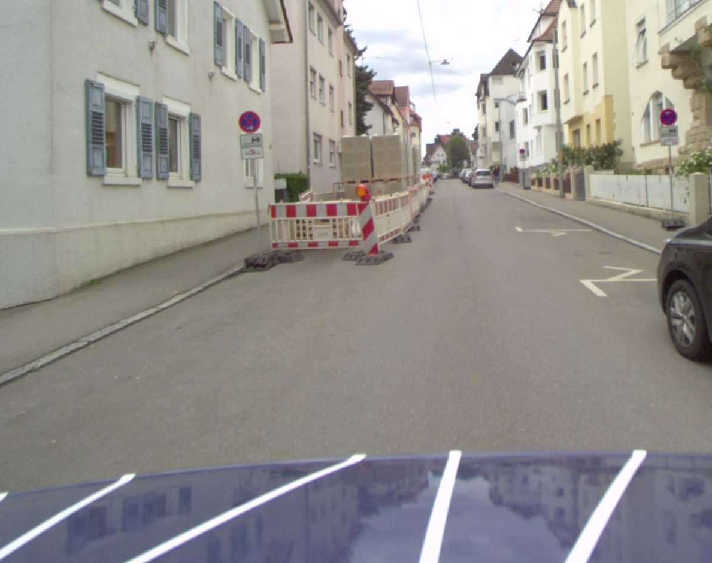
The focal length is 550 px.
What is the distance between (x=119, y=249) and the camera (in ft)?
33.3

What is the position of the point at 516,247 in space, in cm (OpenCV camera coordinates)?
(346, -68, 1134)

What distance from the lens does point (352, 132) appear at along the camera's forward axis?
31850mm

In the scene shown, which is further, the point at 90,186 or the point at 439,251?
the point at 439,251

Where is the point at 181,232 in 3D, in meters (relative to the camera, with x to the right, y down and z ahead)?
(-3.49, -1.08, 12.14)

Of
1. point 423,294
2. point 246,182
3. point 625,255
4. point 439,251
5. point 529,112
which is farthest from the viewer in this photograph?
point 529,112

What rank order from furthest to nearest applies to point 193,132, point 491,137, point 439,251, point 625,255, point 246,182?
1. point 491,137
2. point 246,182
3. point 193,132
4. point 439,251
5. point 625,255

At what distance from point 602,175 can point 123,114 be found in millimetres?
17566

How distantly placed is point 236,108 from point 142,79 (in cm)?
449

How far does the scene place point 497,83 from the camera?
68.4 metres

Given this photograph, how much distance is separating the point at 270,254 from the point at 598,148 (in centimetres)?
2064

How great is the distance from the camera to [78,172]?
9170 mm

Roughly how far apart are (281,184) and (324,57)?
8629 millimetres

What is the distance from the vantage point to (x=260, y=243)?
1420 centimetres

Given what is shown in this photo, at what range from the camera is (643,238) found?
1162 centimetres

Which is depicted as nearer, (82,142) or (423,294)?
(423,294)

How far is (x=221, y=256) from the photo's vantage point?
12440 millimetres

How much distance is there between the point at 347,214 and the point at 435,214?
1051cm

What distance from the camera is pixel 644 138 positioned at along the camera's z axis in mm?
19238

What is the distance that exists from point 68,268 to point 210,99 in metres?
6.12

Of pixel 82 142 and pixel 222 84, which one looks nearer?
pixel 82 142

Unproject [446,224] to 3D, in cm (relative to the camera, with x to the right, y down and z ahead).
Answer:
(289, -174, 1680)

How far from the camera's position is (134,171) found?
10637mm
